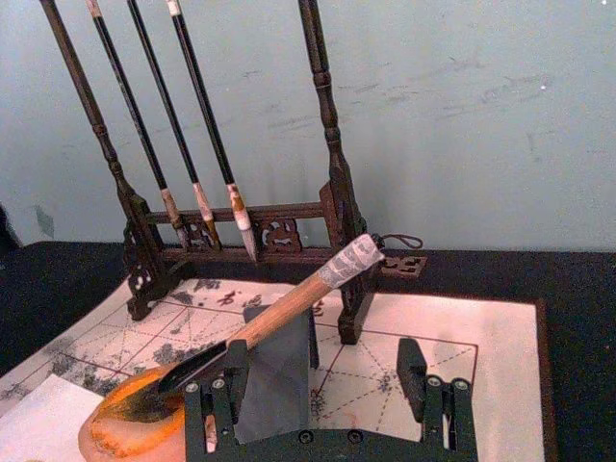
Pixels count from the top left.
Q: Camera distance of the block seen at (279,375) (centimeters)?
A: It's roughly 21.3 cm from the lens.
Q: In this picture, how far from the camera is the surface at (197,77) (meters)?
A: Close to 0.297 m.
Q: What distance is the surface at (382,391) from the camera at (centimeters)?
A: Estimated at 26.0 cm.
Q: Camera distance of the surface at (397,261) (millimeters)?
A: I'd say 406 mm.
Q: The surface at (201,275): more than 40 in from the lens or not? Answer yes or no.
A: No.
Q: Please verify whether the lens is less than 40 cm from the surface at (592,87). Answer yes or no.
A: Yes.
